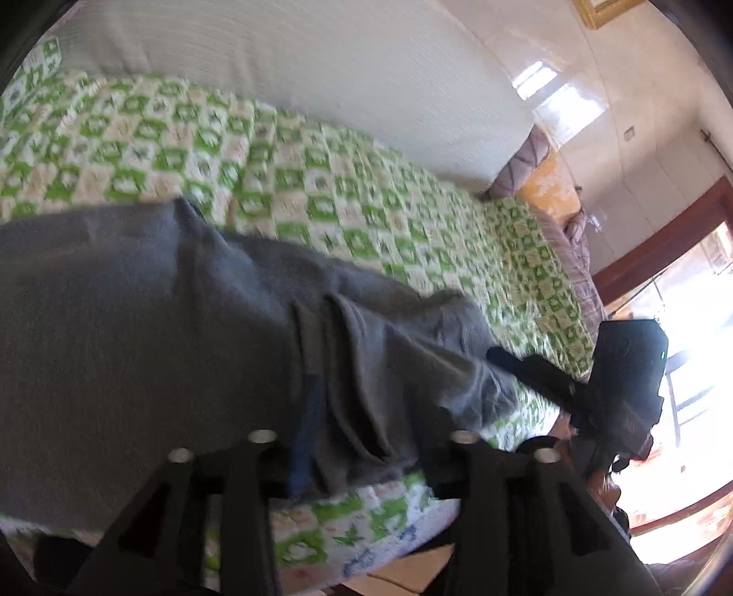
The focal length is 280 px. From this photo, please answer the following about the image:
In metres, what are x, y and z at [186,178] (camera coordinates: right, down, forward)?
(-0.175, -0.128, 0.217)

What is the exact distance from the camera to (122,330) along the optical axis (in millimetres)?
121

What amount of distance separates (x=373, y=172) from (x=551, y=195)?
0.86 meters

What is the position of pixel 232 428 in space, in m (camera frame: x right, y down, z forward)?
(-0.077, 0.071, 0.141)

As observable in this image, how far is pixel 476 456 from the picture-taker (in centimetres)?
6.7

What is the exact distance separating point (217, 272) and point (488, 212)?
70.0cm

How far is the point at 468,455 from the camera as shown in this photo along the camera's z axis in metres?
0.07

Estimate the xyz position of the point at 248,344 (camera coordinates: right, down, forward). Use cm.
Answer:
(-7.2, 2.3, 16.7)

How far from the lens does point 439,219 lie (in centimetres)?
46.1

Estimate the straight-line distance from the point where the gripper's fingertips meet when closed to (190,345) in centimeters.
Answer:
10.6

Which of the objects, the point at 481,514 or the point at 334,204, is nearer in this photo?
the point at 481,514

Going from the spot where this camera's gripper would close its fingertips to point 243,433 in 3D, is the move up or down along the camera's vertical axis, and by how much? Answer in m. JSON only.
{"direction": "down", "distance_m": 0.039}

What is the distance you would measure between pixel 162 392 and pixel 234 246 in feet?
0.41

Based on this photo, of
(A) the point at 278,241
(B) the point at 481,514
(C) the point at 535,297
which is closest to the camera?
(B) the point at 481,514

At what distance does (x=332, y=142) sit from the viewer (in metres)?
0.38

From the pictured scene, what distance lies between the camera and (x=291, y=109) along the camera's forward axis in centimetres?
39.0

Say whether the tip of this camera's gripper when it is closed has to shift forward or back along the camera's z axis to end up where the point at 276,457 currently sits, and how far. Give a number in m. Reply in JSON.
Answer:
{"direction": "back", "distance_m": 0.057}

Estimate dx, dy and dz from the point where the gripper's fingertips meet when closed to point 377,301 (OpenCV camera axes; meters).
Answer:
(0.013, -0.041, 0.133)

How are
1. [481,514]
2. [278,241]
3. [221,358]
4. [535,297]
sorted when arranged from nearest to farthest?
[481,514], [221,358], [278,241], [535,297]

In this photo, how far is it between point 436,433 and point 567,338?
2.179 feet

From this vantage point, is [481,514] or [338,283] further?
[338,283]

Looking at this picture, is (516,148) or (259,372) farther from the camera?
(516,148)

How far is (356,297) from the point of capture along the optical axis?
0.25 metres

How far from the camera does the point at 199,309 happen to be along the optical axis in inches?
6.17

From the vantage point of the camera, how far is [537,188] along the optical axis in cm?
78.9

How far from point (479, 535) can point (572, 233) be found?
1449 millimetres

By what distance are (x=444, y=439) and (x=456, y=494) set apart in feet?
0.06
